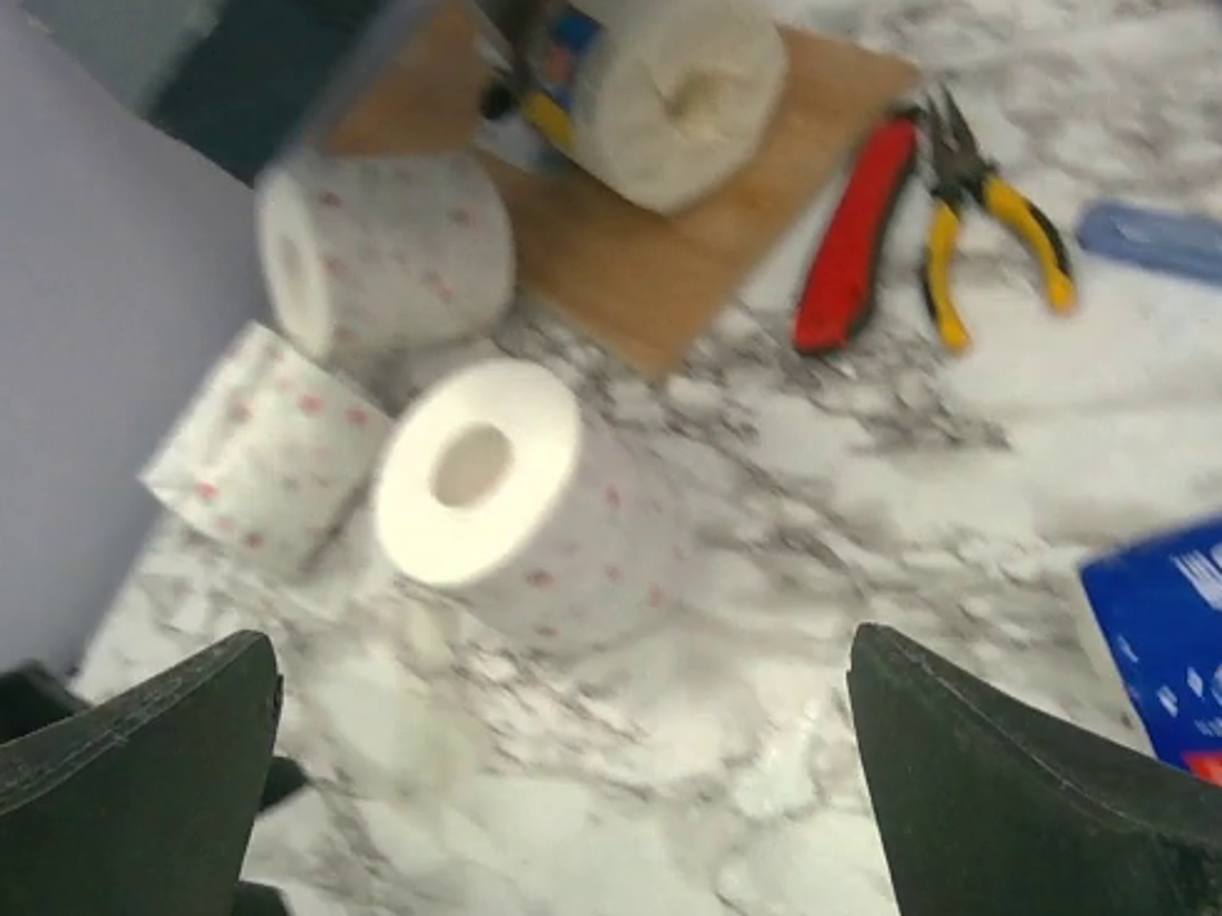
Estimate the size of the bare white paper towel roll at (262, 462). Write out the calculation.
Actual size ≈ 11.1 cm
Opposite edges: (210, 537), (325, 374)
Apparent size = sqrt((325 - 210)^2 + (537 - 374)^2) = 199 px
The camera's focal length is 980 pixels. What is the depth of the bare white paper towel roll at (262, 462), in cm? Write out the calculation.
Distance from the camera = focal length * actual size / apparent size = 980 * 11.1 / 199 = 54.7 cm
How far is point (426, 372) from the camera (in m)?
0.640
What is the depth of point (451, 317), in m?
0.574
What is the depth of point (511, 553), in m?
0.394
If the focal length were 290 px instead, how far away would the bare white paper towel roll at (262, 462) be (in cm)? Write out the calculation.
Distance from the camera = focal length * actual size / apparent size = 290 * 11.1 / 199 = 16.2 cm
